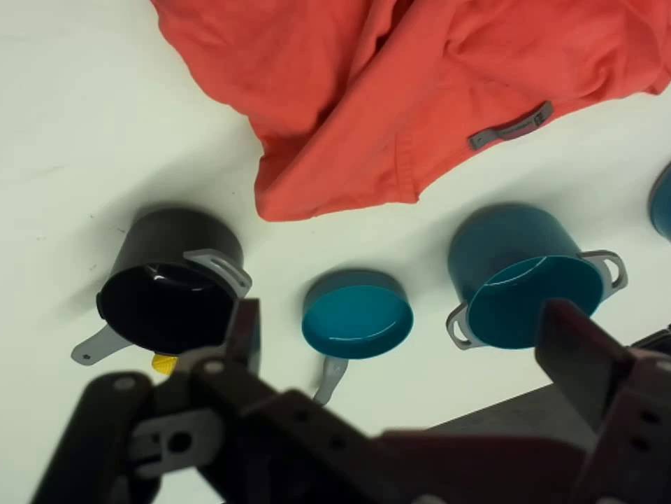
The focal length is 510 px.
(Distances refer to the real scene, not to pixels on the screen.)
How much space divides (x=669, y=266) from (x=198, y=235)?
18.80 inches

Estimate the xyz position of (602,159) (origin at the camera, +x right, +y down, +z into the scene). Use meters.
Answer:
(0.228, -0.080, 0.461)

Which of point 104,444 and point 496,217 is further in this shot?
point 496,217

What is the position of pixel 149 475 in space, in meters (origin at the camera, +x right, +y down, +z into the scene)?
(-0.039, 0.047, 0.104)

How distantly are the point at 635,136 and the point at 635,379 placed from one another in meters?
0.40

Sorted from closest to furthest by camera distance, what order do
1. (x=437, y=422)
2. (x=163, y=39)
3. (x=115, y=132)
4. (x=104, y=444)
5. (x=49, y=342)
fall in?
(x=104, y=444), (x=163, y=39), (x=115, y=132), (x=49, y=342), (x=437, y=422)

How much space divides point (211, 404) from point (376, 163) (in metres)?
0.35

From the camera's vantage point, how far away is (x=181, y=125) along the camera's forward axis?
0.41 meters

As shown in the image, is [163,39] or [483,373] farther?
[483,373]

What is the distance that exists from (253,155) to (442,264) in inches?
8.80

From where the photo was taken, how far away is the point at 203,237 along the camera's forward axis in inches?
16.74

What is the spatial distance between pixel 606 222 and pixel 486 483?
48.4 cm

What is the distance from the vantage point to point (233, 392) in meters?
0.10

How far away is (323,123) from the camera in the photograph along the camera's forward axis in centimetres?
35.7

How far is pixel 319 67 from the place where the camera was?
1.107 ft

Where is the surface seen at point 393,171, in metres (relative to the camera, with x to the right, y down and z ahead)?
(0.049, -0.068, 0.440)

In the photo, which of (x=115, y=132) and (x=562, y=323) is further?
(x=115, y=132)

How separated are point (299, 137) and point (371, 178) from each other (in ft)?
0.30

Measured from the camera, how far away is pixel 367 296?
1.767ft

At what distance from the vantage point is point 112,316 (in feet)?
1.37

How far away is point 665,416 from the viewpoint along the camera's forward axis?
9.7cm

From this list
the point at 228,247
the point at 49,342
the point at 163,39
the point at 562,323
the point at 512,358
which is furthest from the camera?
the point at 512,358

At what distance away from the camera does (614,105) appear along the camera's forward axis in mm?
429
